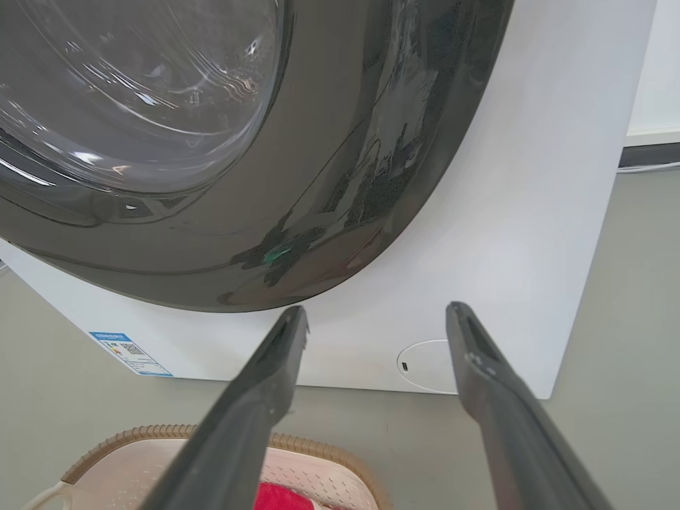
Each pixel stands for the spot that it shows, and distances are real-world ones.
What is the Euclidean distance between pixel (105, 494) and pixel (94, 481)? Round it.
Roughly 2 cm in a straight line.
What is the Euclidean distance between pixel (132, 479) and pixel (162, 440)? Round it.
Roughly 7 cm in a straight line.
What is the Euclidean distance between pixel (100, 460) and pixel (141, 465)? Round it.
Roughly 4 cm in a straight line.
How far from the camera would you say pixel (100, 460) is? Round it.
It's roughly 34 cm from the lens.
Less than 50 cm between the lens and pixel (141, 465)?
Yes
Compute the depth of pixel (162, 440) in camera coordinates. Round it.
Its depth is about 32 cm.
